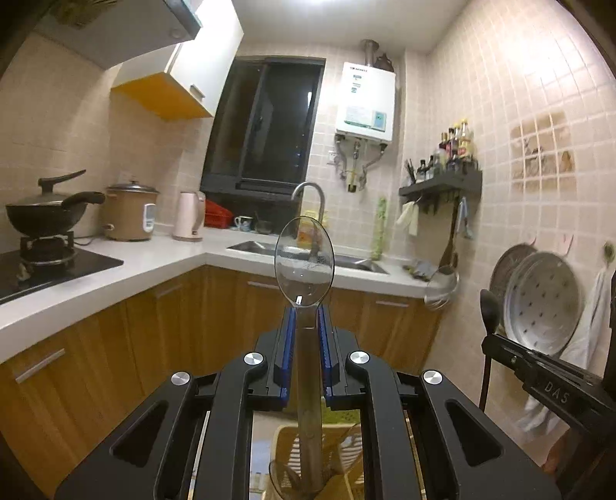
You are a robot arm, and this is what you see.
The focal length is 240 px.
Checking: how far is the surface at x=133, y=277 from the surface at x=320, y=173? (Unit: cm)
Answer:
119.5
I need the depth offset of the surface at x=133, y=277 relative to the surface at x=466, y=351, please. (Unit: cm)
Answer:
-22.2
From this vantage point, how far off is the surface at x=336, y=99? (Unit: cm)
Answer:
130.3
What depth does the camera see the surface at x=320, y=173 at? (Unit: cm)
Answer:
138.9
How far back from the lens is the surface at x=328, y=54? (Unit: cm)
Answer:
124.8
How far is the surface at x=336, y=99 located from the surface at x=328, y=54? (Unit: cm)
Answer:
43.9
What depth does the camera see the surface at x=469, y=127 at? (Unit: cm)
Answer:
76.4
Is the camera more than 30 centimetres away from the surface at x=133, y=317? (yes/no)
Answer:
yes
